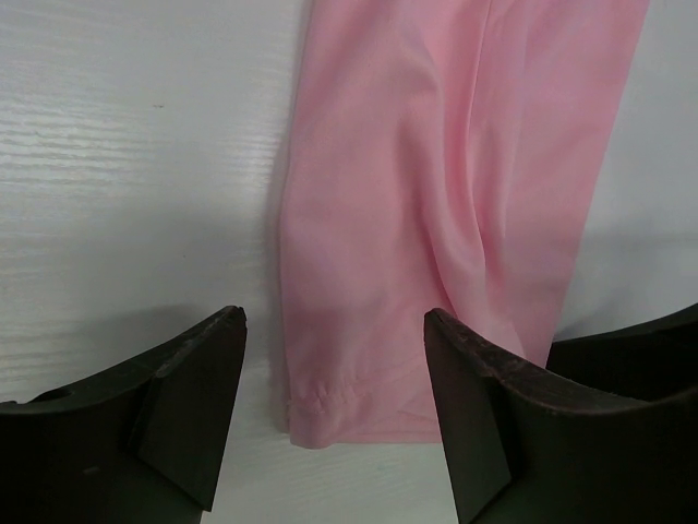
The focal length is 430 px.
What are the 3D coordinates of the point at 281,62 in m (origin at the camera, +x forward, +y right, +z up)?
(0.163, -0.027, 0.079)

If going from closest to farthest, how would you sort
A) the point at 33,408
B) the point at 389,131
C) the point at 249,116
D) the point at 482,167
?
the point at 33,408 → the point at 249,116 → the point at 389,131 → the point at 482,167

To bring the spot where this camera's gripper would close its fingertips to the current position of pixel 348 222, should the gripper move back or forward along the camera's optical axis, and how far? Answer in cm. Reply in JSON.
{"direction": "forward", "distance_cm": 3.6}

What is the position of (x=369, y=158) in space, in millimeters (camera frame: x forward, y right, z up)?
(186, 7, 47)

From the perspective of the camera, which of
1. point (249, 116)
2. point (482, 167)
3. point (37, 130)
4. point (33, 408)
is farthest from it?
point (482, 167)

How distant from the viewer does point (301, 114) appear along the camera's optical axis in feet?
0.555

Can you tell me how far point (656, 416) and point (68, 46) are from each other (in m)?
0.171

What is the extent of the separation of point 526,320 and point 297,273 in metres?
0.145

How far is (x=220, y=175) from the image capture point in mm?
158

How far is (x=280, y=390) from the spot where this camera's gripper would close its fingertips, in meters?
0.053

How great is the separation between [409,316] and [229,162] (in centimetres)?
10.8

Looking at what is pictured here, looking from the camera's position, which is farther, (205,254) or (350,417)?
(350,417)

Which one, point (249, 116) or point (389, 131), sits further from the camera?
point (389, 131)

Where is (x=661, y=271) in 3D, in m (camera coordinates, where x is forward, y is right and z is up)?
(0.310, 0.227, -0.002)

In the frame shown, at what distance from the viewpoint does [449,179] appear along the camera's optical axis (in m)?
0.204

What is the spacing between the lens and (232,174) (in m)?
0.160

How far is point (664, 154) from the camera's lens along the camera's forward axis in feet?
0.962

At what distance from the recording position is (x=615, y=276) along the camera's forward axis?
0.284m

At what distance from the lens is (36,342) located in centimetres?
13.8

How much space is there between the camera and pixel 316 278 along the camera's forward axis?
0.593 feet

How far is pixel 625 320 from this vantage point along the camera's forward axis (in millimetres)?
296

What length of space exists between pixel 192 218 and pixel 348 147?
0.230ft

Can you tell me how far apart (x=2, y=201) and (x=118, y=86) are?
51mm

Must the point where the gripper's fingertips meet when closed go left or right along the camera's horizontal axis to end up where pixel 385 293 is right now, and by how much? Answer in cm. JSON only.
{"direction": "right", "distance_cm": 2.1}

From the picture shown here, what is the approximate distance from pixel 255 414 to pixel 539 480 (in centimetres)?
13.6

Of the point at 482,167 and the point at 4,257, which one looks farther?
the point at 482,167

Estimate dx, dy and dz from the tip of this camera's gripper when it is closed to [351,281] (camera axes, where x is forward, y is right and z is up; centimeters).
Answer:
(4.0, 0.6, 1.0)
